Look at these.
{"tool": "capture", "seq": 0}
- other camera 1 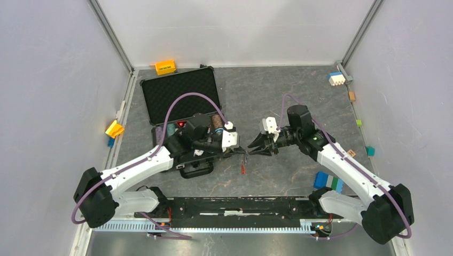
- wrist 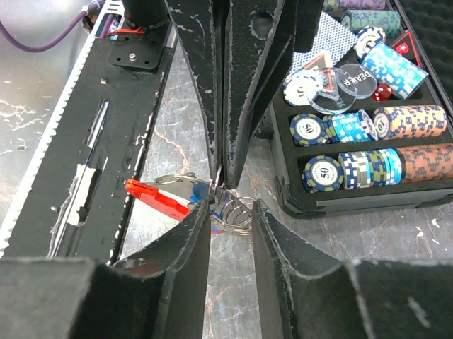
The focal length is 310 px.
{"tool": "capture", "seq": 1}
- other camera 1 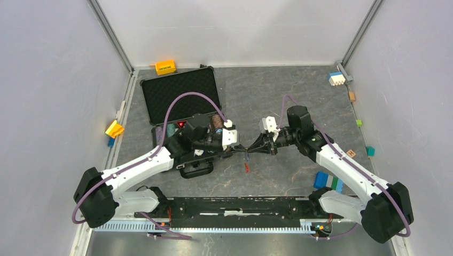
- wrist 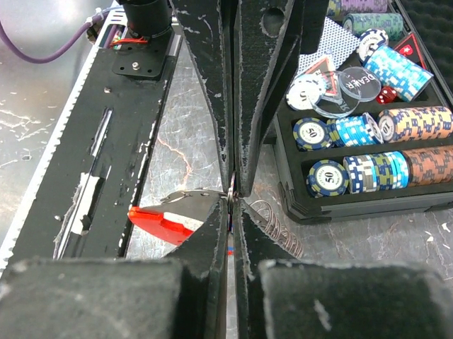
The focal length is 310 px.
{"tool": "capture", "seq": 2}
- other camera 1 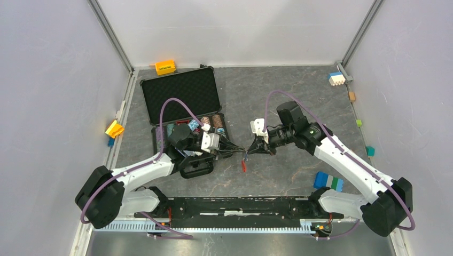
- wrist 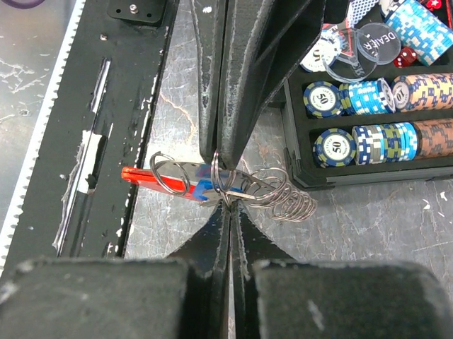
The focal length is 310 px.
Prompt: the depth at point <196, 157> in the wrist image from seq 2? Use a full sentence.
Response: Point <196, 157> in the wrist image from seq 2 has a depth from the camera of 14.0 inches.

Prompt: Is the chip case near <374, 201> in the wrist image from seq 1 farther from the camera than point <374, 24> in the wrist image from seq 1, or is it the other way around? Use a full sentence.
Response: Between the chip case near <374, 201> in the wrist image from seq 1 and point <374, 24> in the wrist image from seq 1, the one lying at greater depth is point <374, 24> in the wrist image from seq 1.

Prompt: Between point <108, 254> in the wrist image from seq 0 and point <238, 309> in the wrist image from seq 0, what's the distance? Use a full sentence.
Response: The vector from point <108, 254> in the wrist image from seq 0 to point <238, 309> in the wrist image from seq 0 has a length of 5.8 inches.

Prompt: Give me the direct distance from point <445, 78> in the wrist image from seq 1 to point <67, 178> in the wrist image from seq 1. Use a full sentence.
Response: As the crow flies, point <445, 78> in the wrist image from seq 1 to point <67, 178> in the wrist image from seq 1 is 18.8 inches.

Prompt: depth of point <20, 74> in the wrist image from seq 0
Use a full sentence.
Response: Point <20, 74> in the wrist image from seq 0 appears at a camera distance of 16.7 inches.

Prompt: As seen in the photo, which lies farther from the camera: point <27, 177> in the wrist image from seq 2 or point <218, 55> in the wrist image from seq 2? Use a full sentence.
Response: Depth comparison of point <27, 177> in the wrist image from seq 2 and point <218, 55> in the wrist image from seq 2: the farther is point <27, 177> in the wrist image from seq 2.

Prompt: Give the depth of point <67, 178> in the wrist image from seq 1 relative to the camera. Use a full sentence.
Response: From the lens, point <67, 178> in the wrist image from seq 1 is about 14.4 inches away.

